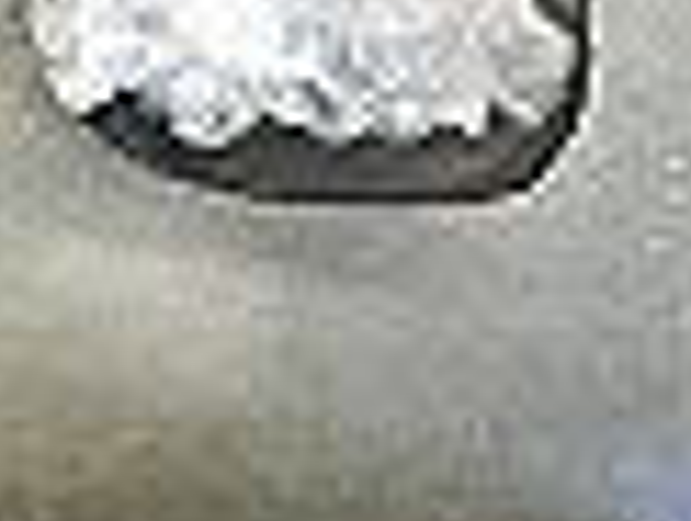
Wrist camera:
From this vantage point, how far off is the spot at pixel column 186, row 152 (mm)? Answer in JSON.
Answer:
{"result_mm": 602}
The spot at pixel column 560, row 322 is how far from the camera (mm)? Answer in JSON.
Answer:
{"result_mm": 781}
Work out how far the spot at pixel column 277, row 504 is from the camera's viewpoint. Measure in mm. Answer in JSON.
Answer:
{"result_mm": 685}
Can you tell how far the spot at pixel column 175, row 492 is from the camera (mm)? Answer in JSON.
Answer:
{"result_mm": 657}
Where along the depth axis is the spot at pixel column 311, row 504, counting from the camera (mm)? Answer in JSON.
Answer:
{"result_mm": 696}
Depth reading at the spot at pixel column 515, row 243 (mm)? Answer in JSON.
Answer:
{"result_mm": 760}
Estimate the distance from the camera to the spot at pixel column 84, row 504. Measure in mm. Answer in JSON.
Answer:
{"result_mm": 635}
Estimate the real-world distance between the spot at pixel column 560, row 322 and the spot at pixel column 186, row 152. Measure in mm. Answer in JSON.
Answer:
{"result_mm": 332}
